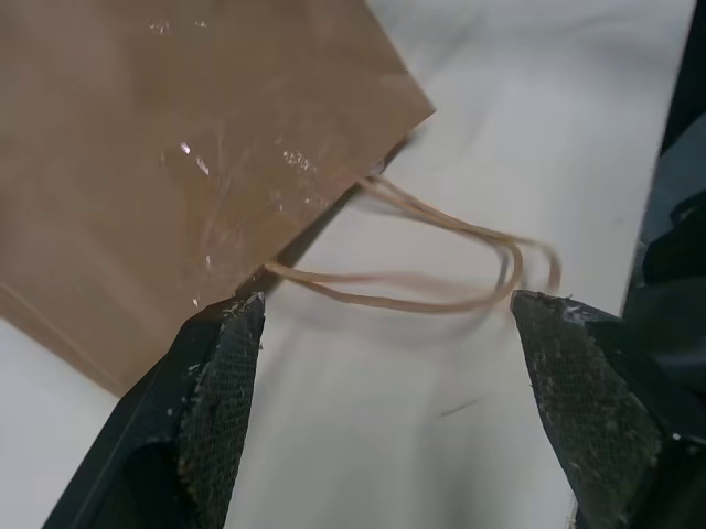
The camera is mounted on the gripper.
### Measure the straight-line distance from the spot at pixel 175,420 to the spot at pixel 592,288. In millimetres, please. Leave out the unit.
172

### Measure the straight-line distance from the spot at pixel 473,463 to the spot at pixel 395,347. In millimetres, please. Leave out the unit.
46

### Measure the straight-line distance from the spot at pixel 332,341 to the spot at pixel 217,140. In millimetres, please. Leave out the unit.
88

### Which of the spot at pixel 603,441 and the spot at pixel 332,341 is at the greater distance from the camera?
spot at pixel 332,341

